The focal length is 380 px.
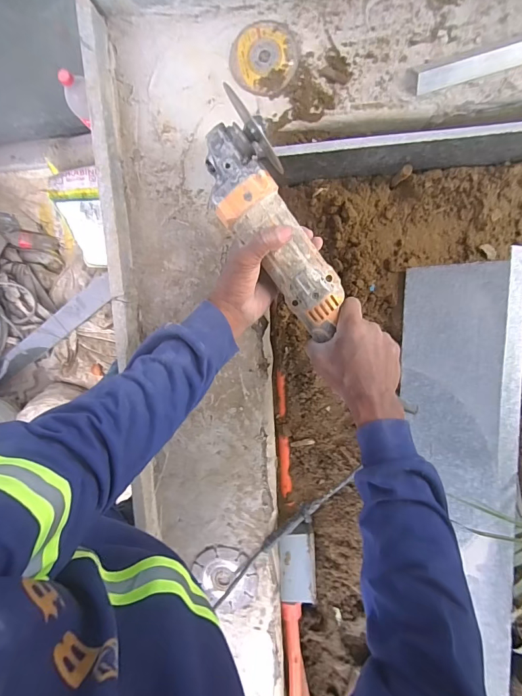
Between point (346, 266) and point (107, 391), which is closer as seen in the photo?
point (107, 391)

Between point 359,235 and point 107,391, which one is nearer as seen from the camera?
point 107,391

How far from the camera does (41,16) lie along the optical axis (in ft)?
3.894

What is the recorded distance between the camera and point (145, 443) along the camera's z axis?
1.216 feet

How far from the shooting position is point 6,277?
128.9cm

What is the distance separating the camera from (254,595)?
561 millimetres

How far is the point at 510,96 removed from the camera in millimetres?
460

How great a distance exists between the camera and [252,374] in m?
0.531

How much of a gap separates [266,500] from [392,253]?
16.07 inches

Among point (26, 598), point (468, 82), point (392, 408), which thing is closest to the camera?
point (26, 598)

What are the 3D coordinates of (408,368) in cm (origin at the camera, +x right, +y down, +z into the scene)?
(21.5, 3.0, 54.7)

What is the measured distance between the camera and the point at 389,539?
1.140 ft

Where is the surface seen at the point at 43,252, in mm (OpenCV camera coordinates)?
(-791, -346, 1366)

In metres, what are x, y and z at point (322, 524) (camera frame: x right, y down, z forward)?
(0.103, 0.294, 0.626)

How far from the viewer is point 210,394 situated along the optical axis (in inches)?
21.26

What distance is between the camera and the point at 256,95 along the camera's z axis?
482 mm

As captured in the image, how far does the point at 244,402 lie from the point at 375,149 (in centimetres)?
36.8

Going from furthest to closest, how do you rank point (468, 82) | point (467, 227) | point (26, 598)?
1. point (467, 227)
2. point (468, 82)
3. point (26, 598)

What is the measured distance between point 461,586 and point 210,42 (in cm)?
66.0

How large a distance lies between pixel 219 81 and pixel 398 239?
0.325 m

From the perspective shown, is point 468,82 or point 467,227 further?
point 467,227

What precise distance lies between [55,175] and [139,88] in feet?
2.504

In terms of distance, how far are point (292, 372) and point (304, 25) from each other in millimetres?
459
